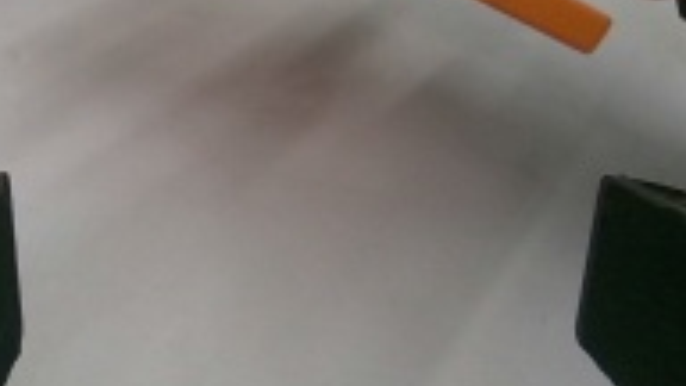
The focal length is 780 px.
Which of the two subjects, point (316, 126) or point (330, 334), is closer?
point (330, 334)

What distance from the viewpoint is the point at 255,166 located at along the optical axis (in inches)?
10.40

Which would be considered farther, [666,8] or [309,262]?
[666,8]

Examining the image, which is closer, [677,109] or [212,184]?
[212,184]

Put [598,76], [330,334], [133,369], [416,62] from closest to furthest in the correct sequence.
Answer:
[133,369] < [330,334] < [416,62] < [598,76]

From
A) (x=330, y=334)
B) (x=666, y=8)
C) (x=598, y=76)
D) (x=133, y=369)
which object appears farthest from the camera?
(x=666, y=8)

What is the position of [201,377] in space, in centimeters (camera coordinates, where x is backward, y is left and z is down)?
(-21.0, 3.9, 5.1)

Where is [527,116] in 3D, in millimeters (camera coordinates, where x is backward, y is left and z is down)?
(-357, -78, -33)

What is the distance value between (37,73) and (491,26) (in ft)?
0.740

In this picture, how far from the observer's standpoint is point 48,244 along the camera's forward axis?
0.686 ft

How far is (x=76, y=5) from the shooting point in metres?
0.267

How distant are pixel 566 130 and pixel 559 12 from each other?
15.0 cm

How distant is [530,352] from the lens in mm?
276

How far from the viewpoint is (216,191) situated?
250 mm

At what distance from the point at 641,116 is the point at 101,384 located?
0.992 feet

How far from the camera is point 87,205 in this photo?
22.3 centimetres

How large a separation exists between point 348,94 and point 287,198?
6.4cm

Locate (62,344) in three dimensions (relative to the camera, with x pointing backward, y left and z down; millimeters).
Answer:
(-194, 74, 40)

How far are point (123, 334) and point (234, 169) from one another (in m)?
0.075

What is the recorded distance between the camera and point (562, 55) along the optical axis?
0.400m

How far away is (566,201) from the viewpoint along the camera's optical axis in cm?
33.4

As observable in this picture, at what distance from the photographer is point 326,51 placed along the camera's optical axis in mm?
318

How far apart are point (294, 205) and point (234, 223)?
26 mm
